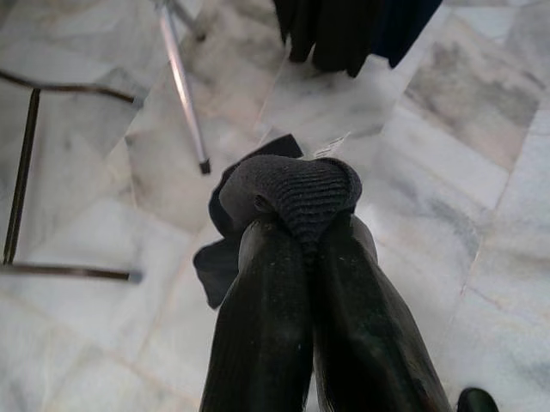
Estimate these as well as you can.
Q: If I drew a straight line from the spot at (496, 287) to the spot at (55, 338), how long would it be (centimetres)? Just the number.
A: 93.3
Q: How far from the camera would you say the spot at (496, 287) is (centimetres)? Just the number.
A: 73.6
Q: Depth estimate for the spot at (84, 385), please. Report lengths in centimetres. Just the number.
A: 69.1
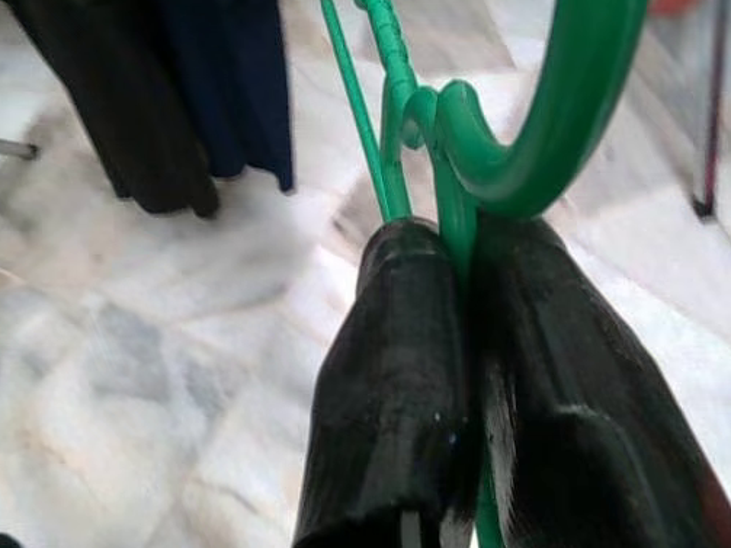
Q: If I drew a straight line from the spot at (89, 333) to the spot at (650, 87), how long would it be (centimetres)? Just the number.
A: 104.6
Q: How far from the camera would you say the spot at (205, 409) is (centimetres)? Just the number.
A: 81.9
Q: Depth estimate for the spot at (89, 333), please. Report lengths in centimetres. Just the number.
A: 89.4
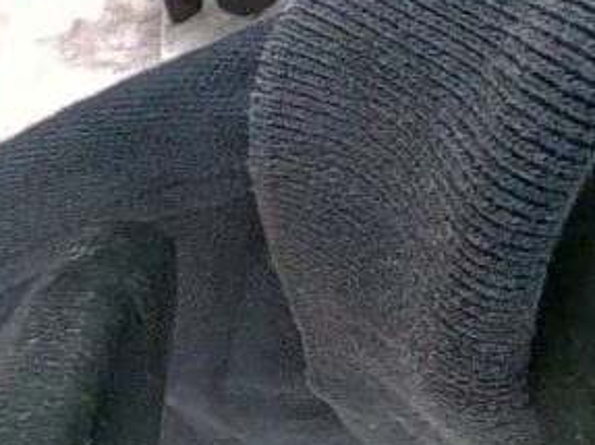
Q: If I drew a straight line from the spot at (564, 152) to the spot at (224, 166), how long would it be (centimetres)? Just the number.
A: 5.6
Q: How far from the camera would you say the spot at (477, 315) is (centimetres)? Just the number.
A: 8.0
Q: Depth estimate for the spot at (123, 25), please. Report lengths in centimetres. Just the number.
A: 105.8
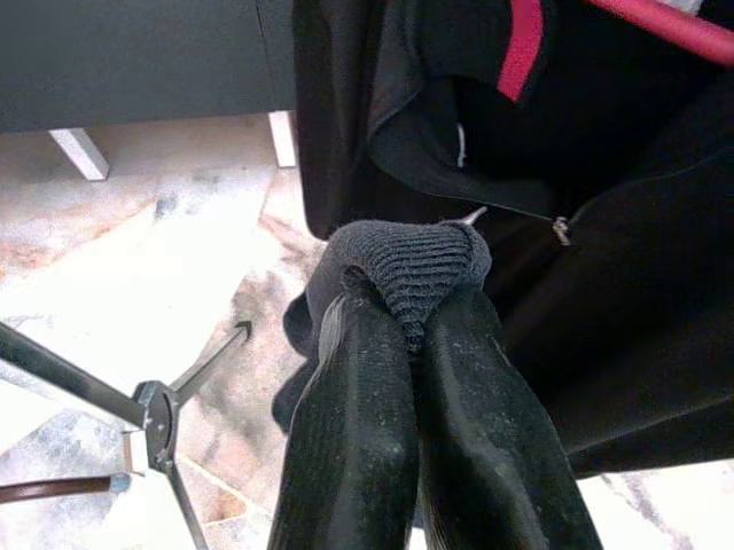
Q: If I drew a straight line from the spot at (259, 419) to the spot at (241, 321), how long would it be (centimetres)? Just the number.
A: 18.0
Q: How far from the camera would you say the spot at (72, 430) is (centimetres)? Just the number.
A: 74.2
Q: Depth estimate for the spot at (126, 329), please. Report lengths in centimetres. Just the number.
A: 82.9
